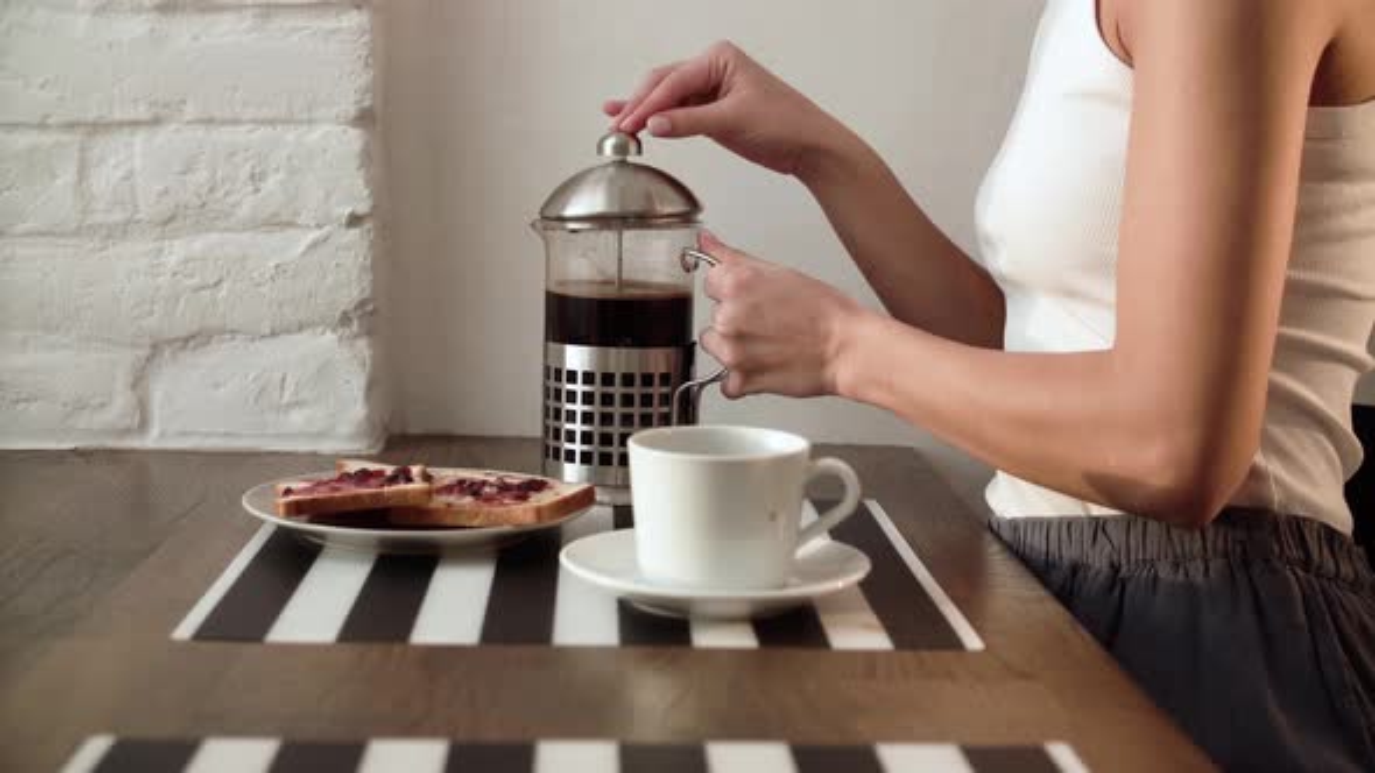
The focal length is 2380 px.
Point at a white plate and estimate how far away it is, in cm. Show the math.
Pixel: (388, 536)
Edge pixels: (243, 504), (588, 508)
Apparent span = √((588 - 243)² + (508 - 504)²) = 345 px
Physical span ≈ 19.7 cm
Distance from the camera = focal length · physical span / apparent span = 2380 · 19.7 / 345 = 135.9 cm
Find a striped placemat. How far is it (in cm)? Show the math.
Pixel: (551, 599)
Edge pixels: (201, 599), (977, 634)
Apparent span = √((977 - 201)² + (634 - 599)²) = 777 px
Physical span ≈ 42.3 cm
Distance from the camera = focal length · physical span / apparent span = 2380 · 42.3 / 777 = 129.6 cm
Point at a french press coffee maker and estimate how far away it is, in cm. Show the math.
Pixel: (616, 315)
Edge pixels: (602, 497), (630, 138)
Apparent span = √((630 - 602)² + (497 - 138)²) = 360 px
Physical span ≈ 23.6 cm
Distance from the camera = focal length · physical span / apparent span = 2380 · 23.6 / 360 = 156.0 cm
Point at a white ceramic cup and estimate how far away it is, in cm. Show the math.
Pixel: (725, 504)
Edge pixels: (635, 511), (858, 497)
Apparent span = √((858 - 635)² + (511 - 497)²) = 223 px
Physical span ≈ 12.0 cm
Distance from the camera = focal length · physical span / apparent span = 2380 · 12.0 / 223 = 128.1 cm
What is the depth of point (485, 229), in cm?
188.9
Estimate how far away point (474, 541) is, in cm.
137.9
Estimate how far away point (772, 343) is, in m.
1.49
